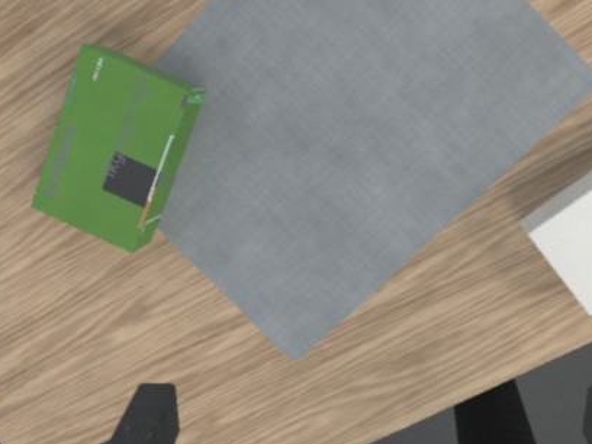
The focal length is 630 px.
Question: how far between pixel (433, 359) and the box @ (116, 147)
A rough figure will do.
Answer: Measured point to point, pixel (433, 359) and the box @ (116, 147) are 249 mm apart.

Question: What depth does the camera see the box @ (116, 147) at? A rough figure will do.
Answer: The camera is separated from the box @ (116, 147) by 401 mm.

Question: Using depth, how far is pixel (219, 402) from pixel (563, 64)? A rough figure will do.
Answer: Pixel (219, 402) and pixel (563, 64) sit about 325 mm from each other.

Question: As seen in the photo, which lies farther from the camera: pixel (15, 428) or pixel (433, 359)?
Answer: Comparing pixel (15, 428) with pixel (433, 359), the object at greater depth is pixel (15, 428).

Question: Judging from the image, how far is pixel (5, 363) from pixel (15, 428)? A rough figure will do.
Answer: The straight-line distance between pixel (5, 363) and pixel (15, 428) is 53 mm.

Question: What's the camera's distance to pixel (219, 402)? A rough figure will do.
Answer: The distance from the camera to pixel (219, 402) is 462 mm.

